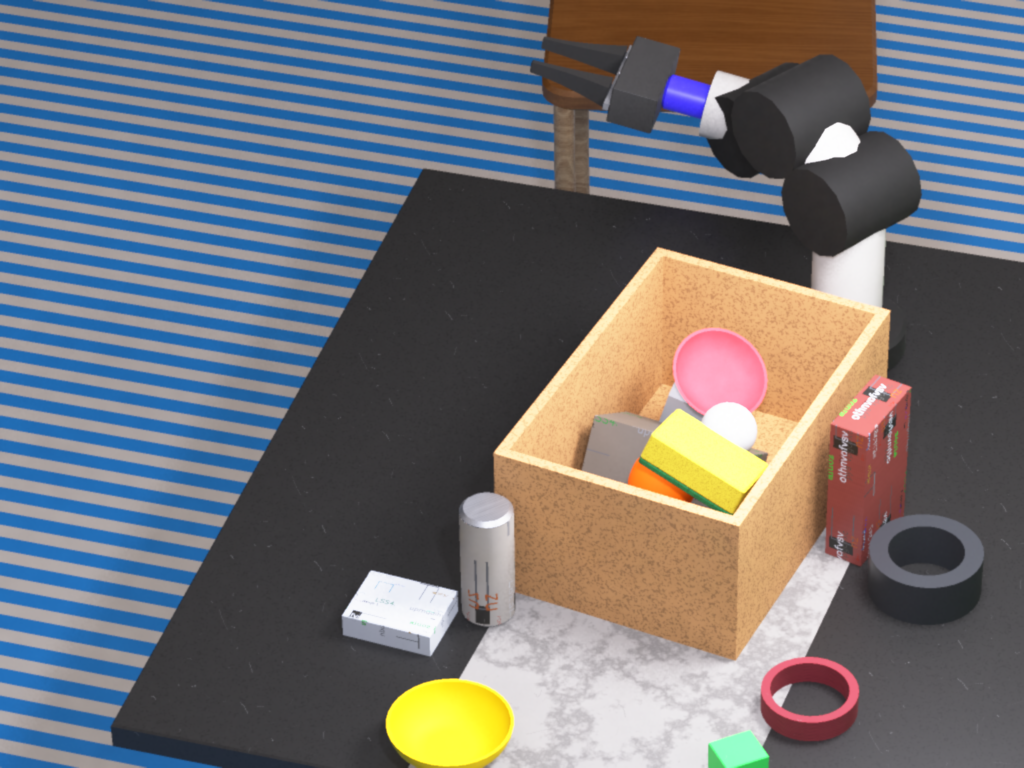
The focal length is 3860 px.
<question>In this picture, how far from the camera is the spot at (95,25), in cm? Just the number.</question>
<answer>606</answer>
<question>For this image, determine the depth of the can at (487,559). Use cm. Just the number.</question>
<answer>375</answer>
<question>Which is farther away in this picture, the sponge at (702,462) or the spot at (281,392)?</question>
<answer>spot at (281,392)</answer>
<question>camera to the box at (400,613) distance pls
Use cm. Just the number.</question>
<answer>378</answer>
<question>Depth reading at the spot at (666,574), in cm? Just the number.</question>
<answer>374</answer>
<question>More than 150cm between the camera and the ball at (732,424)?</question>
<answer>Yes.</answer>
